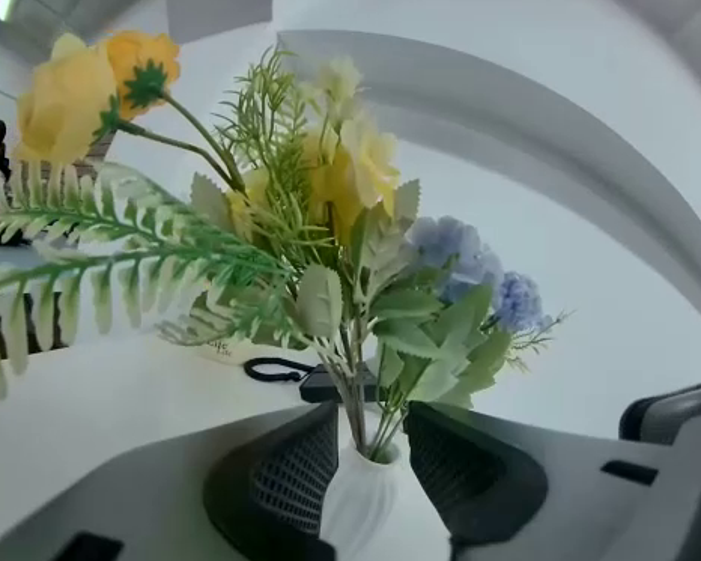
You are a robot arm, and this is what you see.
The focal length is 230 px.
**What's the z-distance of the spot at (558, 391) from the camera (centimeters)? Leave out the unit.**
38.1

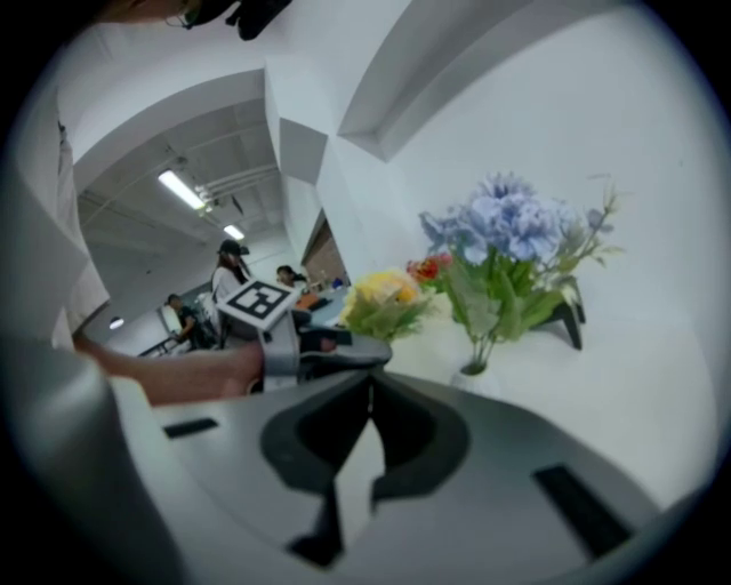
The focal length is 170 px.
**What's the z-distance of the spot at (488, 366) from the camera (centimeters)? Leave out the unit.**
14.5

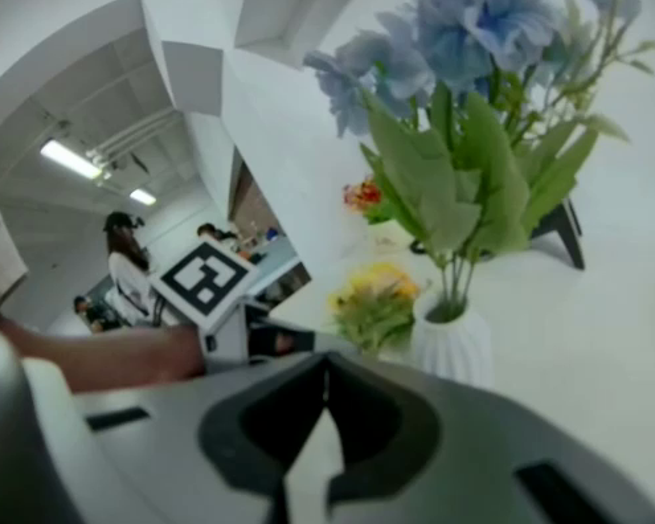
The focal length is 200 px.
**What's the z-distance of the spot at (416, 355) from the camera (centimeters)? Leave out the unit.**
12.7

